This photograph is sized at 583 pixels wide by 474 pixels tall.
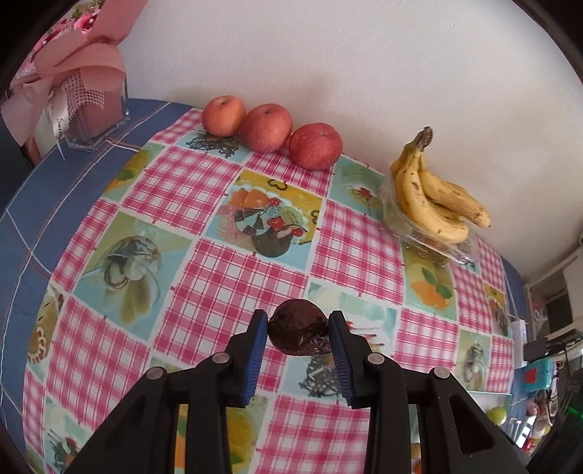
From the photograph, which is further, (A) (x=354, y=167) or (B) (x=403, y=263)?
(A) (x=354, y=167)

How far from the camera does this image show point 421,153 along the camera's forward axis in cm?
24.0

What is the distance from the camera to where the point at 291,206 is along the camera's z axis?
0.273 metres

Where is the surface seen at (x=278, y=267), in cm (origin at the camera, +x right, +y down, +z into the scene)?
(-1.7, 1.2, 23.2)

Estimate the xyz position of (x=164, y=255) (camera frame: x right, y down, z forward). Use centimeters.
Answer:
(-13.5, -0.2, 20.4)

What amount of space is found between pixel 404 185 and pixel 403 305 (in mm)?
148

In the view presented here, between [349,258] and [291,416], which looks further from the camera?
[349,258]

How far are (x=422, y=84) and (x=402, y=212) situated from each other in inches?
8.77

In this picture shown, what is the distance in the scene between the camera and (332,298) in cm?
23.3

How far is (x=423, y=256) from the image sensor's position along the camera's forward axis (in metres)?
0.306

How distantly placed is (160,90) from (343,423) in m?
0.630

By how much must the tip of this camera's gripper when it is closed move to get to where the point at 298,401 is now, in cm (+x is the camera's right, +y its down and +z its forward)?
(0.3, 10.2, 4.8)

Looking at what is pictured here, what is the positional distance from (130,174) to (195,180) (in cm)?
10.4

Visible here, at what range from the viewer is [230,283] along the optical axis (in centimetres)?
21.4

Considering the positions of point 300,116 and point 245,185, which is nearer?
point 245,185

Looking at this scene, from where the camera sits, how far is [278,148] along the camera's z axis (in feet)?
0.991

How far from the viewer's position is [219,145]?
0.971 feet

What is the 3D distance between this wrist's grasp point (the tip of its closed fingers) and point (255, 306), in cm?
9.0

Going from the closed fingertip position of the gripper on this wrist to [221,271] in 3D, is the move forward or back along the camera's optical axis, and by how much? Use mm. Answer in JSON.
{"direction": "forward", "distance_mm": 85}

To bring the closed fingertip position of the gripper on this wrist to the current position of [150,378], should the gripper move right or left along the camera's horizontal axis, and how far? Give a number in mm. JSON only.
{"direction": "left", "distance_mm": 47}

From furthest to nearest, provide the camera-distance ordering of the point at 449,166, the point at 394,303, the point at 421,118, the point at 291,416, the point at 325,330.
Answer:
the point at 449,166 → the point at 421,118 → the point at 394,303 → the point at 291,416 → the point at 325,330

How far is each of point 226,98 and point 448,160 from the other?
0.394 m

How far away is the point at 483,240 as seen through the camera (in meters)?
0.405

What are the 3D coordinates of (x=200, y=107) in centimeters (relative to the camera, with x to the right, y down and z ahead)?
(-18.6, -29.5, 34.0)

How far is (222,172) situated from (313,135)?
134 mm

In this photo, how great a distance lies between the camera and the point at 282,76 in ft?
0.908

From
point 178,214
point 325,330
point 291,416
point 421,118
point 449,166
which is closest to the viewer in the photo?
point 325,330
